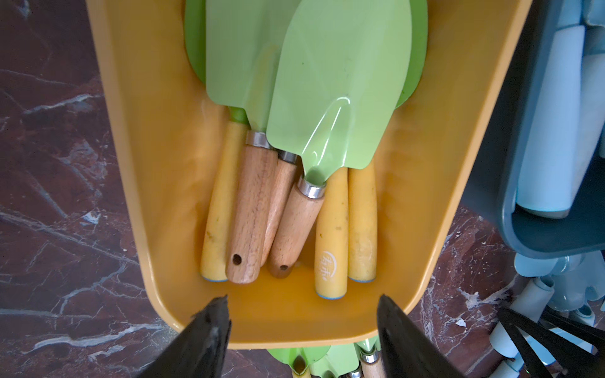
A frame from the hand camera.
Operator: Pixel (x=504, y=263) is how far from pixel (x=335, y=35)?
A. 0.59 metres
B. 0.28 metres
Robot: B
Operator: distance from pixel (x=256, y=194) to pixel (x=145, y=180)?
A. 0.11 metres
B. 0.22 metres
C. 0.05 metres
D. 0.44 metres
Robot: C
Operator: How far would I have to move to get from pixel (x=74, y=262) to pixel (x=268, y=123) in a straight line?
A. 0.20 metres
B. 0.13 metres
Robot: A
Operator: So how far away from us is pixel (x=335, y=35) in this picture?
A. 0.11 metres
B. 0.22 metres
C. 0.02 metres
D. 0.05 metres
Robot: A
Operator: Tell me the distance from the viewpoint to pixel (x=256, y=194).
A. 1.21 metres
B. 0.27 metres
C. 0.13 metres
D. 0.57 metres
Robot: C
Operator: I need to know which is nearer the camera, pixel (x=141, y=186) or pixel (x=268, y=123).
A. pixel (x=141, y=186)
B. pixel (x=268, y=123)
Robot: A
